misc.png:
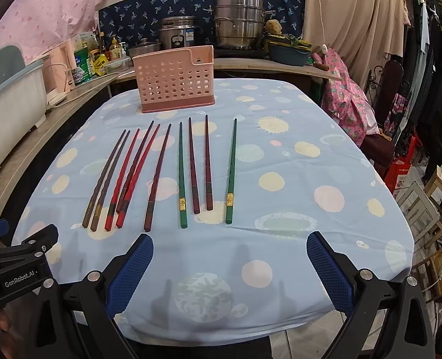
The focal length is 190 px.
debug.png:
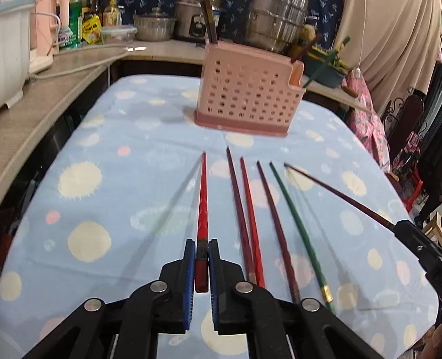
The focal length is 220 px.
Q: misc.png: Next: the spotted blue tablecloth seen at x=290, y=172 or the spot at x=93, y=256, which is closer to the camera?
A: the spot at x=93, y=256
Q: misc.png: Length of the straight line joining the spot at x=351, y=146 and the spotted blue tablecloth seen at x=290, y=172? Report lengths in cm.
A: 17.5 centimetres
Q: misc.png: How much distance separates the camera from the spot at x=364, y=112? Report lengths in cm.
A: 81.8 centimetres
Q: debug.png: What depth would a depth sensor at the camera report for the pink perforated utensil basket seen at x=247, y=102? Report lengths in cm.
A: 34.8 centimetres
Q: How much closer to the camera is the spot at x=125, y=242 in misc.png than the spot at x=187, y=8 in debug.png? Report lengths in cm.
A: 50.9 centimetres
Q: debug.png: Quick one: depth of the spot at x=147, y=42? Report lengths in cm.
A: 72.4 centimetres
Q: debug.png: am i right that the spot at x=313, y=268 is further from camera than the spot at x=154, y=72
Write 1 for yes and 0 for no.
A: 0
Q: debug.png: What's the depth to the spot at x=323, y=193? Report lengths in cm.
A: 31.6 centimetres
